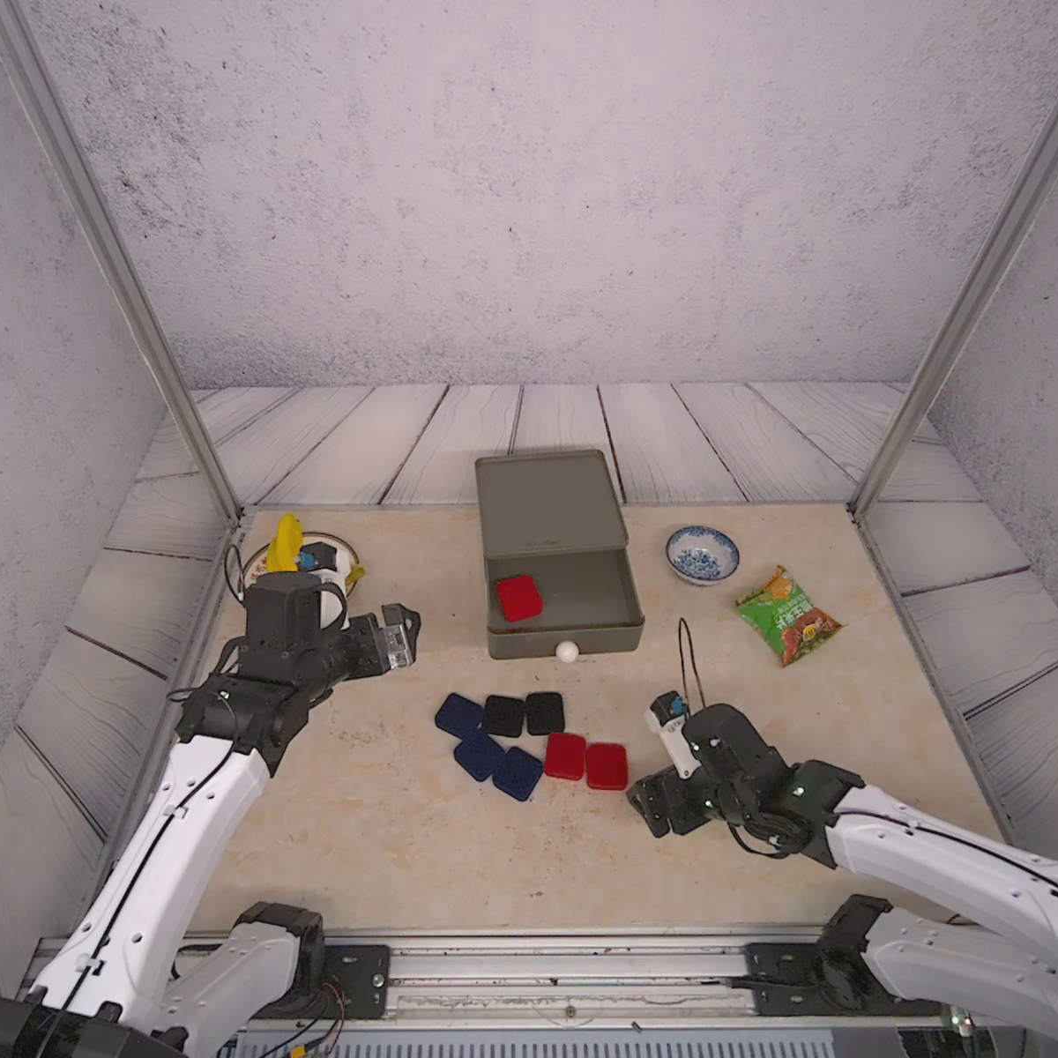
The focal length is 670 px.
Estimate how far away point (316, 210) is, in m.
0.88
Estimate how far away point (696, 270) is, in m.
0.94
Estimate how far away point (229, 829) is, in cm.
48.7
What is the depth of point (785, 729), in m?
0.95
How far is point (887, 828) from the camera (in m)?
0.54
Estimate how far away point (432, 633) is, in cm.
106.8
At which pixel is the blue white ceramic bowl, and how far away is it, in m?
(704, 557), 1.138 m
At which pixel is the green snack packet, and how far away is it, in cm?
(781, 611), 101.2 cm
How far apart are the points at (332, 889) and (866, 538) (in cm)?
107.8
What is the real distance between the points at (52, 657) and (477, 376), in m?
0.70
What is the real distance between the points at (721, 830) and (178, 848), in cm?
67.0
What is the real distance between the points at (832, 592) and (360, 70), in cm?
100.3
